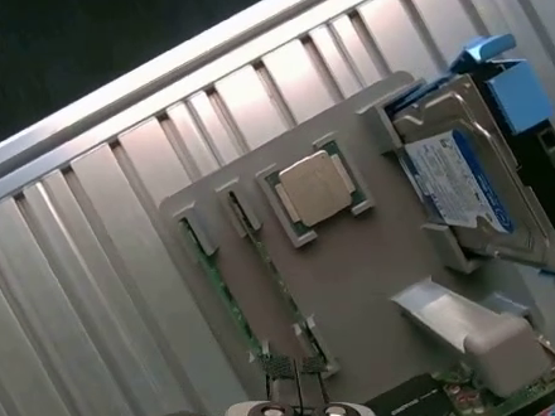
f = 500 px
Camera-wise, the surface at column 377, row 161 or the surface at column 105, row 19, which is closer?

surface at column 377, row 161

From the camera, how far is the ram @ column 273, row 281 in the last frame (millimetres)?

357

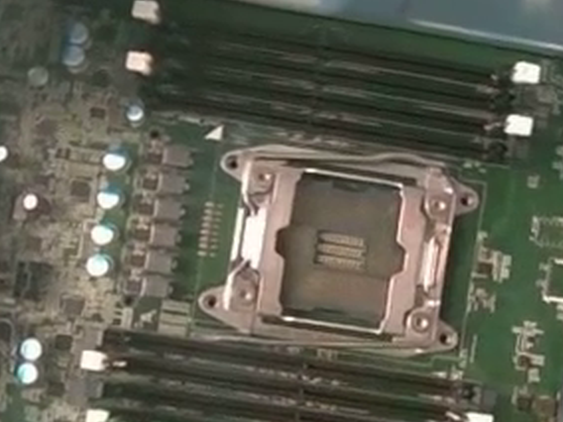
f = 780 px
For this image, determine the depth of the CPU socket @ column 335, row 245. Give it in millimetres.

312

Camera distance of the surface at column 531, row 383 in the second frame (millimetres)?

309

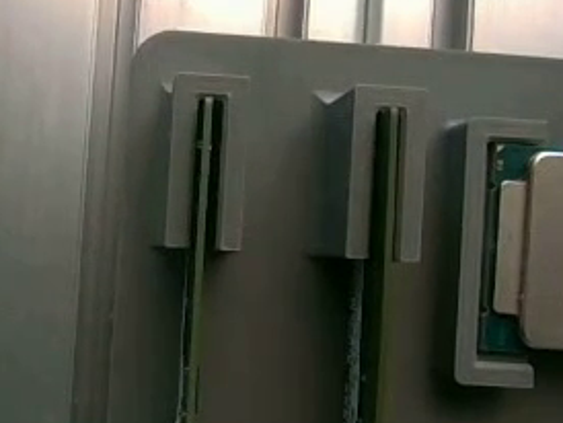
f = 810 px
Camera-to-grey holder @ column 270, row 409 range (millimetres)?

184

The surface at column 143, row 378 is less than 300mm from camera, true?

Yes

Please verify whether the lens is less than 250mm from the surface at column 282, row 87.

Yes

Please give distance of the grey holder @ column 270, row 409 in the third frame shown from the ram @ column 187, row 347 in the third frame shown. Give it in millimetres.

27

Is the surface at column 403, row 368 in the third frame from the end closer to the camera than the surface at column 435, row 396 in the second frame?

No

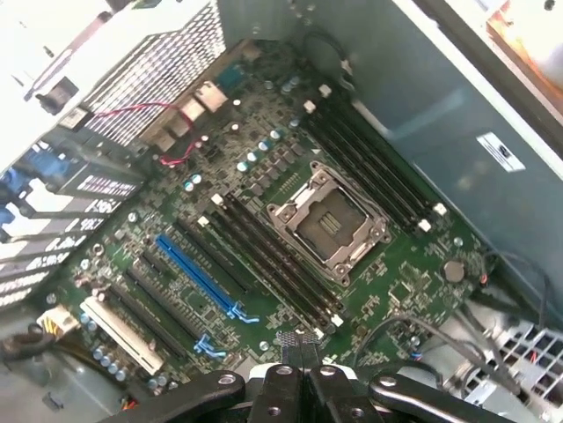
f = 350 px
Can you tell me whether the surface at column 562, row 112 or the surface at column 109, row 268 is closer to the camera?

surface at column 109, row 268

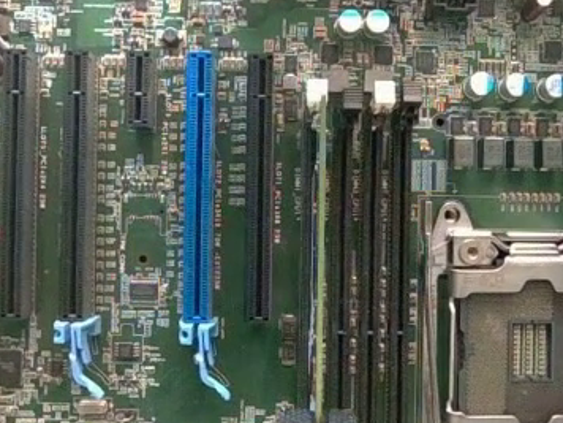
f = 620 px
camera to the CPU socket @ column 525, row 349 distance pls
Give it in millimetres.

220

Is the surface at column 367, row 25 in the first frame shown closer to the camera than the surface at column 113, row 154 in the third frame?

No

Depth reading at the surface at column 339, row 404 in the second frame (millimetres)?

305

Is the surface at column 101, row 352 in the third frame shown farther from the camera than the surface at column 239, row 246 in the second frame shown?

No

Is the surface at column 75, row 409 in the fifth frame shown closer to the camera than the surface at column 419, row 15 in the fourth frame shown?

No

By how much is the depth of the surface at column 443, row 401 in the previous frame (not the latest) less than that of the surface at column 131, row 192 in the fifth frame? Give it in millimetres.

135

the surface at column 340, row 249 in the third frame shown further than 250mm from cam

No

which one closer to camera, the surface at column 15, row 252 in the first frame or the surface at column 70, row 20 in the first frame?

surface at column 15, row 252 in the first frame

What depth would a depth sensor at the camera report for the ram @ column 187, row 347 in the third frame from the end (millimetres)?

171

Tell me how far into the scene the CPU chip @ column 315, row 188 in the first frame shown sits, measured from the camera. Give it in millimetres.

343

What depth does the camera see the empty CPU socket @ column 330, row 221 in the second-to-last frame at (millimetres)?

321

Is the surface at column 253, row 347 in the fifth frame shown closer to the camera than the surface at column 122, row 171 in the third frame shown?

No

